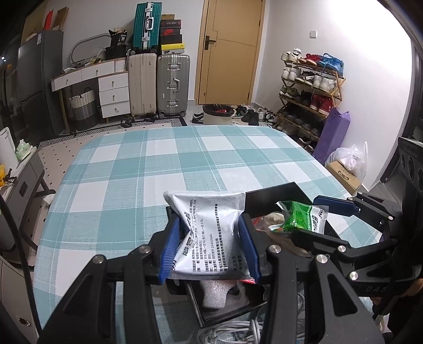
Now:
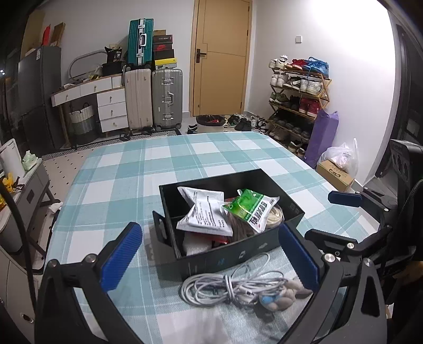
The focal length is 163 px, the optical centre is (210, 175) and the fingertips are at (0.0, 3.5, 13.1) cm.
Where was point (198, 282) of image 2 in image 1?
[218, 330]
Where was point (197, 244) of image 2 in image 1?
[213, 283]
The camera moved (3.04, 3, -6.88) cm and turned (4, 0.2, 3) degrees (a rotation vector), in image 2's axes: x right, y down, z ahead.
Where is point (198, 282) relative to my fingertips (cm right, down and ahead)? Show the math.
Match in image 1: (218, 330)
Lens distortion: too large to triangulate
Depth by eye ~ 16.6 cm
Right of the camera ~ -1.4 cm
Down from the camera ~ 12.9 cm
From the fingertips = (right, down, depth) - fingertips = (-1.4, 12.9, 16.6) - (0.0, 3.5, 13.1) = (-1.4, 9.4, 3.5) cm
Would the fingertips close on that exact spot? no
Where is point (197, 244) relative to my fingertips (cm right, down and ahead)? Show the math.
Match in image 1: (213, 283)
Lens distortion: too large to triangulate
Depth by eye ~ 20.0 cm
Right of the camera ~ -1.8 cm
Down from the camera ~ 9.1 cm
From the fingertips = (right, down, depth) - fingertips = (-1.8, 9.1, 20.0) - (0.0, 3.5, 13.1) = (-1.8, 5.6, 6.9) cm
Would the fingertips close on that exact spot? no
